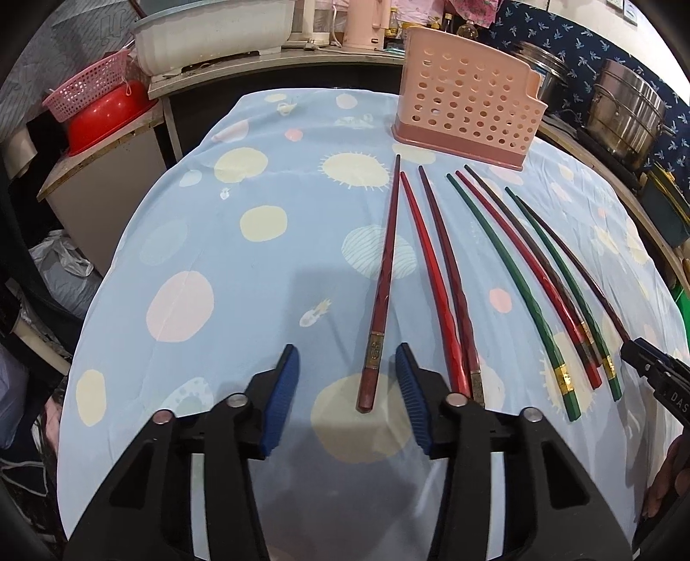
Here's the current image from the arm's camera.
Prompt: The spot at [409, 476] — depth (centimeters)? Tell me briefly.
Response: Maybe 9.3cm.

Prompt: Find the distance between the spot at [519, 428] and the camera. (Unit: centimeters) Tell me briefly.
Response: 6.0cm.

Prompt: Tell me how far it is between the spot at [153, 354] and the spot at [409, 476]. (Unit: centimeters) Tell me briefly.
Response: About 14.1cm apart.

